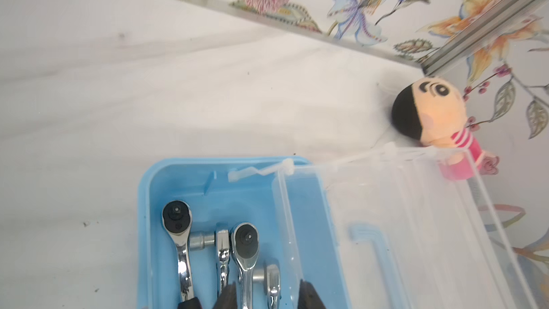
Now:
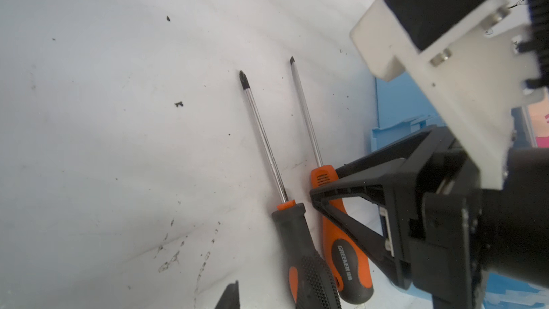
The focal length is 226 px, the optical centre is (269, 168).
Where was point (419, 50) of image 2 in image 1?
moved
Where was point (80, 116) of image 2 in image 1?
out of view
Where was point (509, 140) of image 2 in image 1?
moved
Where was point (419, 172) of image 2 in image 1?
moved
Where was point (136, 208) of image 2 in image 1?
out of view
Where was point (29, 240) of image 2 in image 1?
out of view
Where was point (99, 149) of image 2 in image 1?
out of view
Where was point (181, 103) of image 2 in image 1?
out of view
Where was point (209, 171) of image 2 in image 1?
out of view
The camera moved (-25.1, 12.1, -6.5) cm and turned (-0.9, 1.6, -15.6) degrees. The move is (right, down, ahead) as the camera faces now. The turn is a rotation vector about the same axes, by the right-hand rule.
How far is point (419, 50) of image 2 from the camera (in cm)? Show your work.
In image 1: it moved, so can't triangulate
Depth: about 9.3 cm
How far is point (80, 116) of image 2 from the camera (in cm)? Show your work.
In image 1: out of view, so can't triangulate
Depth: about 12.6 cm
